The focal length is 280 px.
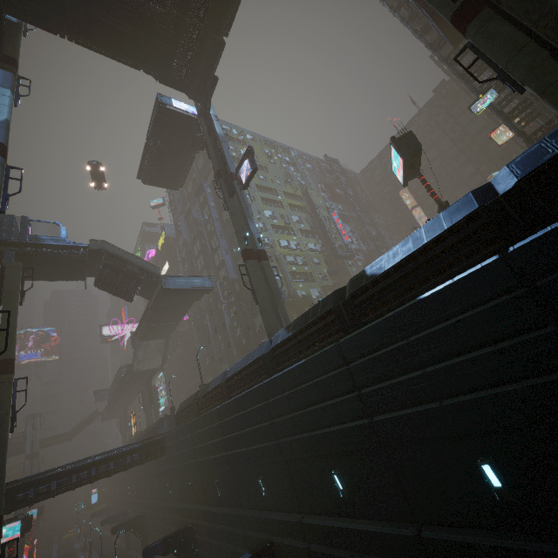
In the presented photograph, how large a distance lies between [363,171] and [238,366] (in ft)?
251

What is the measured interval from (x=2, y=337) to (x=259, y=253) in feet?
62.5

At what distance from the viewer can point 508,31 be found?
10.1 meters

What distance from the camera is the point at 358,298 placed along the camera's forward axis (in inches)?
416

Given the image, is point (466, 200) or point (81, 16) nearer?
point (466, 200)

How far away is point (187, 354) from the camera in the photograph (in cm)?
5638

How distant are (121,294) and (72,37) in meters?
22.3

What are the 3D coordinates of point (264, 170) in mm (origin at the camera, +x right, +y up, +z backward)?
(-2800, 21131, -54312)

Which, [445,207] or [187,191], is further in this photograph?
[187,191]

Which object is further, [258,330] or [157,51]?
[258,330]

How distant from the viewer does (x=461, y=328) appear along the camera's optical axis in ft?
24.3

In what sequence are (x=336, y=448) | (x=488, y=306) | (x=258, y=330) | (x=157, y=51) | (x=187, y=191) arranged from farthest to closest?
(x=187, y=191)
(x=258, y=330)
(x=157, y=51)
(x=336, y=448)
(x=488, y=306)

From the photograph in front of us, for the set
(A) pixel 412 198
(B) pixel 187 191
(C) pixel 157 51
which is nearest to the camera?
(C) pixel 157 51

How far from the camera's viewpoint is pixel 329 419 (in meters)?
11.0

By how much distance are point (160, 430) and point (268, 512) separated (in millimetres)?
21968

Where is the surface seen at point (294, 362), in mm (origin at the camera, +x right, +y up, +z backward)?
(762, -4159, -13938)

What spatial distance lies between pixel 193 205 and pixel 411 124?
188 ft

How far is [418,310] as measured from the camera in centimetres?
830

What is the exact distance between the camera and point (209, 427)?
64.8ft

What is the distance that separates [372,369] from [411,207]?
6487 centimetres

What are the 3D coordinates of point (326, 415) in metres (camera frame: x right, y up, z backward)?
(1.90, -5.45, -11.15)

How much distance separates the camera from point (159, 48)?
2470 centimetres

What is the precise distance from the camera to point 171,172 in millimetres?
35906
